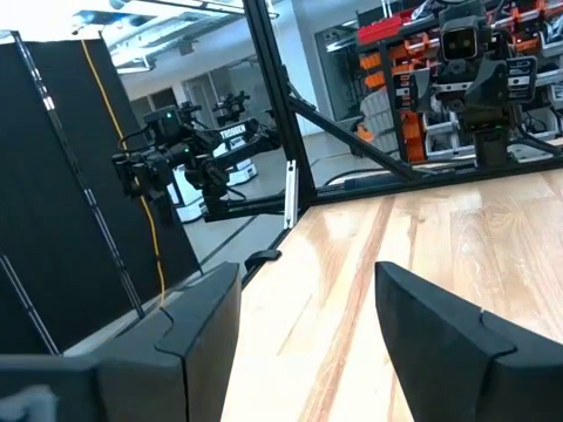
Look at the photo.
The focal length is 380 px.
Of the spot at pixel (107, 76) and the spot at pixel (194, 45), the one sitting further away is the spot at pixel (194, 45).
The spot at pixel (107, 76) lies at a distance from the spot at pixel (194, 45) of about 7.9 feet.
The vector from the spot at pixel (9, 130) to the spot at pixel (104, 304) has a length of 3.3 feet.
Measured from the camera, the spot at pixel (119, 244) is 7.0 feet away.
In this image, the depth of the spot at pixel (9, 130) is roughly 5.7 feet.
